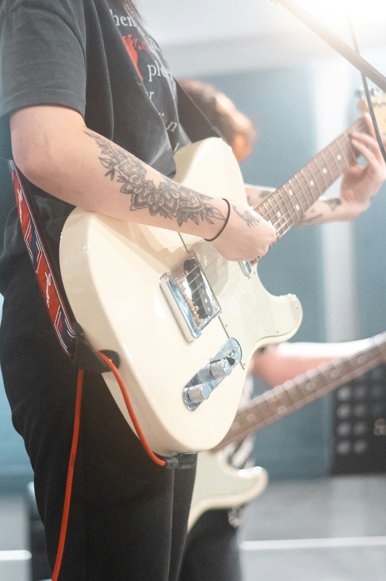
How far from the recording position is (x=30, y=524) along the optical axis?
3352 mm

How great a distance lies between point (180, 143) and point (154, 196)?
1.03 feet

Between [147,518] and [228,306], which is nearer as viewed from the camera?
[147,518]

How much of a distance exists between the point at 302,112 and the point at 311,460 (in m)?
1.07

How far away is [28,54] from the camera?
130 cm

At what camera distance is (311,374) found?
8.89 feet

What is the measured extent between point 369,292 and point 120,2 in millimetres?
2052

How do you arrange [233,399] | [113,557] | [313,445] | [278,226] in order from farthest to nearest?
[313,445], [278,226], [233,399], [113,557]

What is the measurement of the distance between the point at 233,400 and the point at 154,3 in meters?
2.46

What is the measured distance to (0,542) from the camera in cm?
358

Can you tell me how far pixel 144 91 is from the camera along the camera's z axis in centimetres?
145

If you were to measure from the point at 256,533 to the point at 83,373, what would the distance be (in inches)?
86.9

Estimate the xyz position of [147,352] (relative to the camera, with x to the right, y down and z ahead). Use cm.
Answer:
(-5, 7, 134)

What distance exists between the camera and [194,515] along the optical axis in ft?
7.99

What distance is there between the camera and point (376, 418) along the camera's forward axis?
10.0 feet

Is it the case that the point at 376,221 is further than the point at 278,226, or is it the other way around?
the point at 376,221

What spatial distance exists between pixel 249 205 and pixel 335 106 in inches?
75.7

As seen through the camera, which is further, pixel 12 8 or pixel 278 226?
pixel 278 226

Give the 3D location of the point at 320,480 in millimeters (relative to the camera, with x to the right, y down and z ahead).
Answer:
(369, 546, 3353)

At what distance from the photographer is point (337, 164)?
191 centimetres

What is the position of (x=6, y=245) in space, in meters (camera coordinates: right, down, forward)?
(-0.23, -0.06, 1.41)

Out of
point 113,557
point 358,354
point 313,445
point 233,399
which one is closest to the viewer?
point 113,557

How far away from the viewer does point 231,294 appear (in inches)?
62.8
